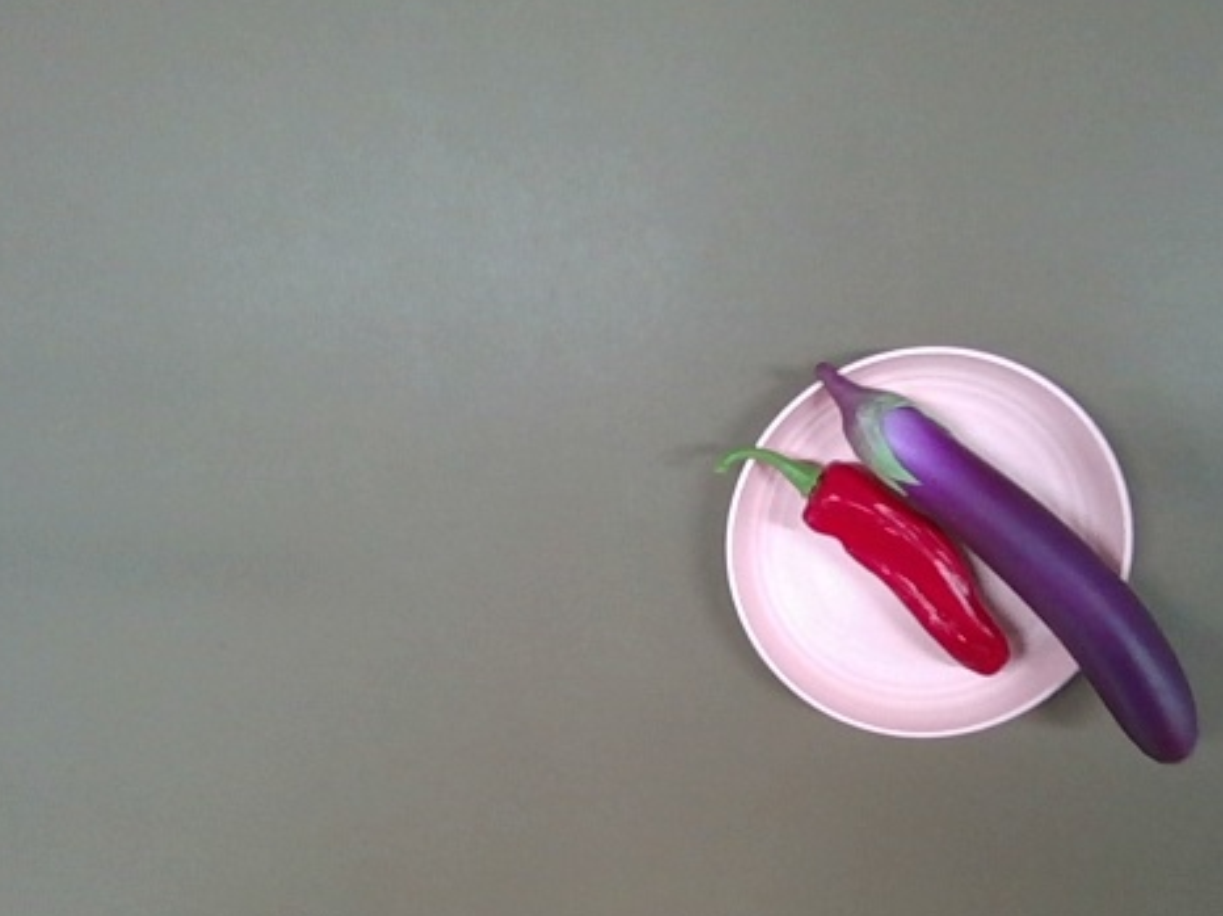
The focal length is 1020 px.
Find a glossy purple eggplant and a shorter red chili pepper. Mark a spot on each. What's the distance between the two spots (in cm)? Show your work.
Glossy purple eggplant: at (1095, 615), depth ≈ 46.4 cm
Shorter red chili pepper: at (856, 510), depth ≈ 49.1 cm
Gap across the image ≈ 11.7 cm
Depth gap = 49.1 − 46.4 = 2.7 cm
Straight-line distance = √(gap across the image² + depth gap²) = √(11.7² + 2.7²) = 12.0 cm
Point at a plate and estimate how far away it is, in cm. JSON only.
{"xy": [828, 628], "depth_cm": 54.0}
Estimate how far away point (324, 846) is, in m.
0.622
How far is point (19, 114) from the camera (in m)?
0.531
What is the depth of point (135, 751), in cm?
62.2
